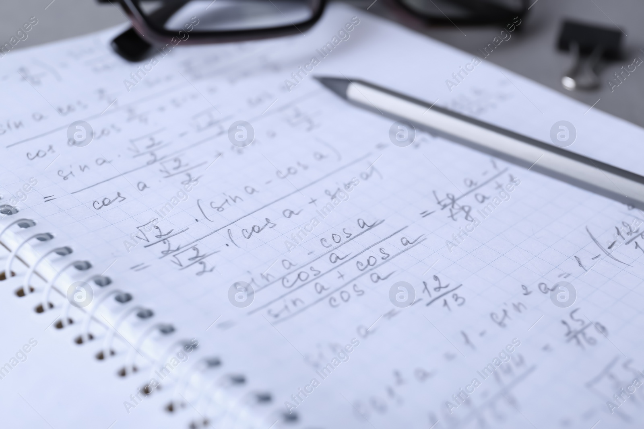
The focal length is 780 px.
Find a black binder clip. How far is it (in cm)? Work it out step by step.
Position in the image: (587, 52)
Endpoints: (575, 89), (595, 25)
Apparent size = √((595 − 575)² + (89 − 25)²) = 67 px
True size ≈ 2.0 cm
Depth = focal length × true size / apparent size = 780 × 2.0 / 67 = 23.3 cm
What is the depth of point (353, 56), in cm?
23.7
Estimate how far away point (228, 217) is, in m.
0.183
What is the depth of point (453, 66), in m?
0.231
